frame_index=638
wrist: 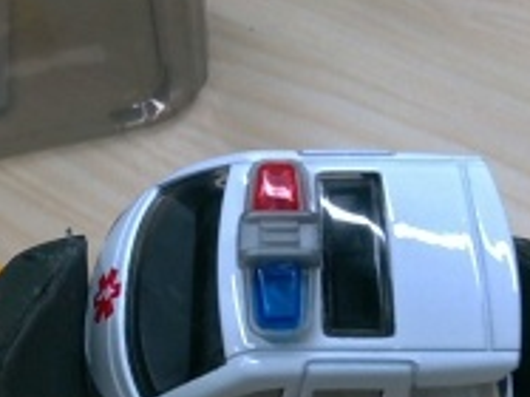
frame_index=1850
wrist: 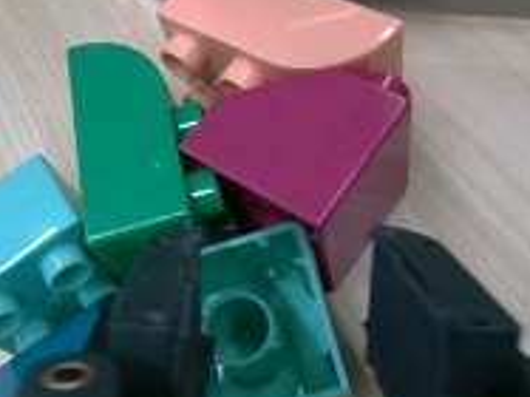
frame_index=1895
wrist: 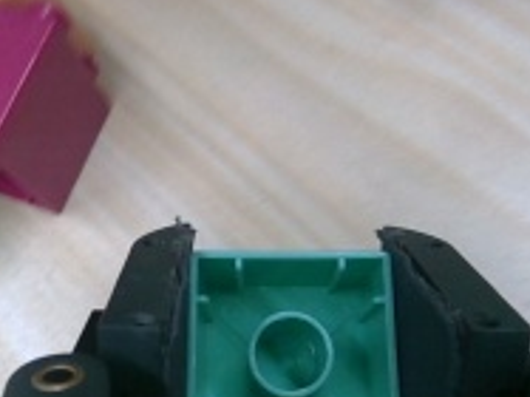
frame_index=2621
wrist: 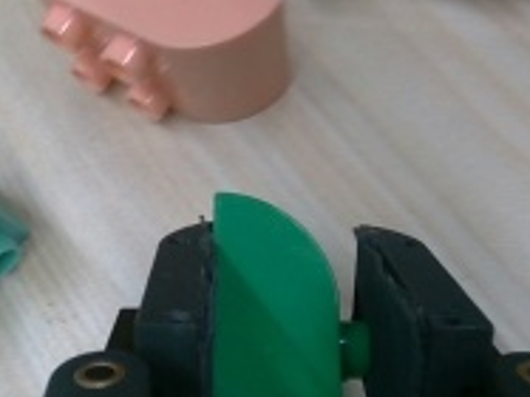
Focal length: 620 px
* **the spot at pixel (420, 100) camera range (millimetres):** 141
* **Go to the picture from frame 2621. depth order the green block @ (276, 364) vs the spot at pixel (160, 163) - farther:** spot at pixel (160, 163)
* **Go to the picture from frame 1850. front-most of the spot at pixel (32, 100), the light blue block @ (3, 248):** light blue block @ (3, 248)
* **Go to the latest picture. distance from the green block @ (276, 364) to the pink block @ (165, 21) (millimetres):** 67
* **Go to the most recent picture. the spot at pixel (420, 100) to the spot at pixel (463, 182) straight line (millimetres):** 21
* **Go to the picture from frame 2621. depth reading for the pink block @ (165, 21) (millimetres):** 117
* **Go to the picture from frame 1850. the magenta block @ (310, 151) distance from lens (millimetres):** 108
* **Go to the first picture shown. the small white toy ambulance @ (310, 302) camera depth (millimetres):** 76
